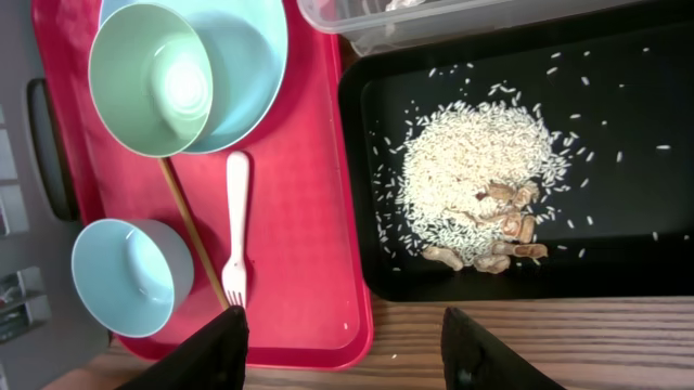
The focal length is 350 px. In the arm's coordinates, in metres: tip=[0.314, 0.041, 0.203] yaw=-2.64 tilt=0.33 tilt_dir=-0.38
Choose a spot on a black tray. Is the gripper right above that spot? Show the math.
Black tray: pixel (637, 196)
Where the gripper would land: (398, 194)
Offset right in the picture ≈ 0.173 m
Offset up in the picture ≈ 0.006 m
Picture right, in the arm's axes = (cos(yaw), sin(yaw)) = (cos(-2.64), sin(-2.64)) = (-0.877, -0.481)
Picture up, in the arm's axes = (-sin(yaw), cos(yaw)) = (0.481, -0.877)
Move = offset right × picture right + offset up × picture up = 0.173 × (-0.877, -0.481) + 0.006 × (0.481, -0.877) = (-0.149, -0.088) m
Goal = tip + move = (0.314, 0.041) + (-0.149, -0.088) = (0.165, -0.047) m
Distance to move = √((-0.149)² + (-0.088)²) = 0.173 m
Lined up (within 0.02 m)? 0.173 ≥ 0.02, so no
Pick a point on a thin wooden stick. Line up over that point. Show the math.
Thin wooden stick: pixel (193, 229)
Where the gripper would land: (398, 194)
Offset right in the picture ≈ -0.202 m
Offset up in the picture ≈ -0.046 m
Picture right, in the arm's axes = (cos(yaw), sin(yaw)) = (cos(-2.64), sin(-2.64)) = (-0.877, -0.481)
Picture up, in the arm's axes = (-sin(yaw), cos(yaw)) = (0.481, -0.877)
Move = offset right × picture right + offset up × picture up = -0.202 × (-0.877, -0.481) + (-0.046) × (0.481, -0.877) = (0.155, 0.138) m
Goal = tip + move = (0.314, 0.041) + (0.155, 0.138) = (0.469, 0.179) m
Distance to move = √(0.155² + 0.138²) = 0.208 m
Lined up already (within 0.02 m)? 0.208 ≥ 0.02, so no
